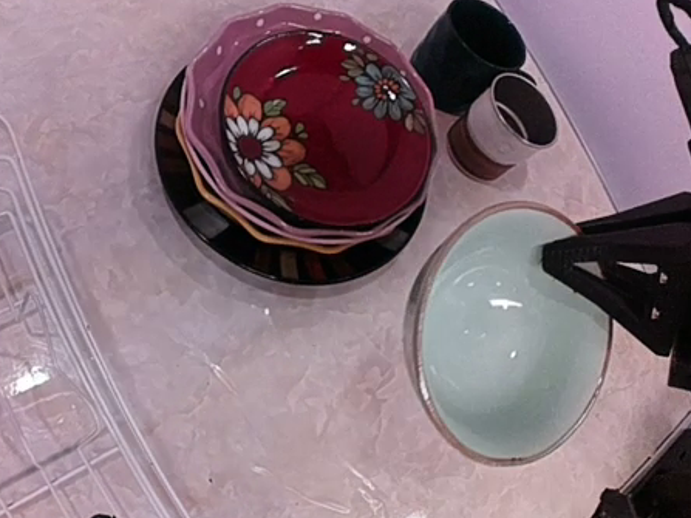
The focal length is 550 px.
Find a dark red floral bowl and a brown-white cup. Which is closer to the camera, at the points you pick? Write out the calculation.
Dark red floral bowl: pixel (325, 127), depth ≈ 38.4 cm
Brown-white cup: pixel (510, 124), depth ≈ 45.9 cm
Depths: 38.4 < 45.9
Closer to the camera: dark red floral bowl
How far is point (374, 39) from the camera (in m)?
0.42
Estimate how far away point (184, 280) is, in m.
0.37
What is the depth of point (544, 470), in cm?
44.5
